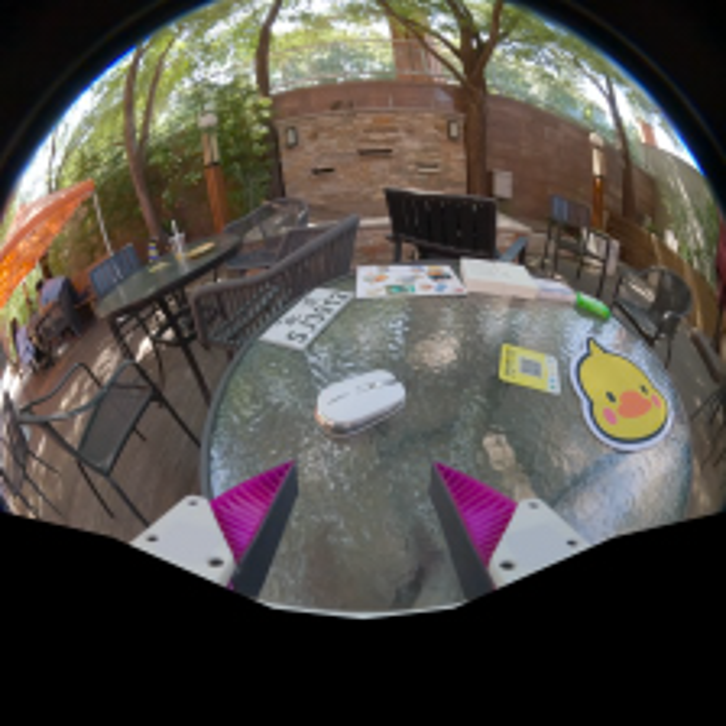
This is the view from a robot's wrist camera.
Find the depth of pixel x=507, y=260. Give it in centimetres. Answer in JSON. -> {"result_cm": 96.6}
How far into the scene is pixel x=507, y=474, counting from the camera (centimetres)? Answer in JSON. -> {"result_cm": 22.9}
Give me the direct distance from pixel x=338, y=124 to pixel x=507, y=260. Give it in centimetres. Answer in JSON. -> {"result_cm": 347.5}
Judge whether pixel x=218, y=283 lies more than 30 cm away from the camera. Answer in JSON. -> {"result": true}
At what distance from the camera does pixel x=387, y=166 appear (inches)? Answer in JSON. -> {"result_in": 127.4}
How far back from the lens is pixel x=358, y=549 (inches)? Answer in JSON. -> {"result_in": 7.5}
